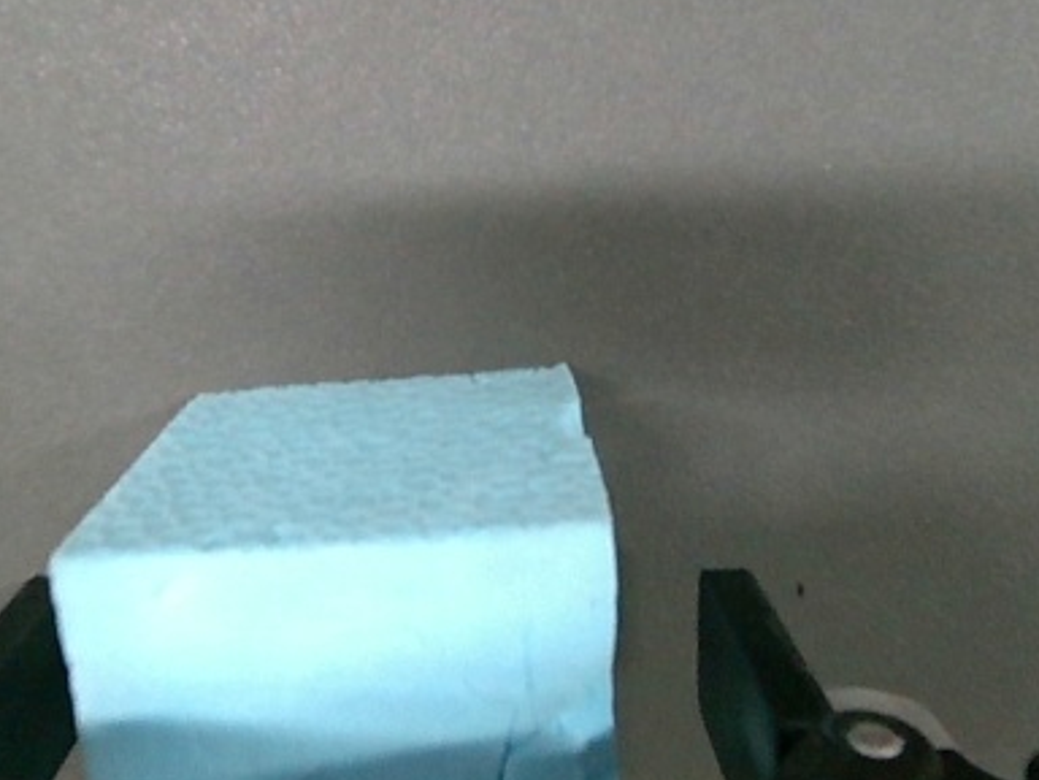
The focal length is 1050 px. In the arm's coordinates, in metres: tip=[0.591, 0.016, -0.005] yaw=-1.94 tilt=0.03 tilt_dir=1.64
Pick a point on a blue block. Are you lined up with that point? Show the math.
Blue block: at (342, 629)
Where the gripper would land: (397, 641)
Offset right in the image ≈ 0.000 m
Offset up in the image ≈ 0.029 m
Image right, in the arm's axes = (cos(yaw), sin(yaw)) = (cos(-1.94), sin(-1.94)) = (-0.361, -0.933)
Image up, in the arm's axes = (-sin(yaw), cos(yaw)) = (0.933, -0.361)
Move = offset right · image right + offset up · image up = 0.000 · (-0.361, -0.933) + 0.029 · (0.933, -0.361) = (0.027, -0.010) m
Goal = tip + move = (0.591, 0.016) + (0.027, -0.010) = (0.618, 0.006) m
Distance to move = √(0.027² + (-0.010)²) = 0.029 m
Lined up (within 0.02 m)? 0.029 ≥ 0.02, so no
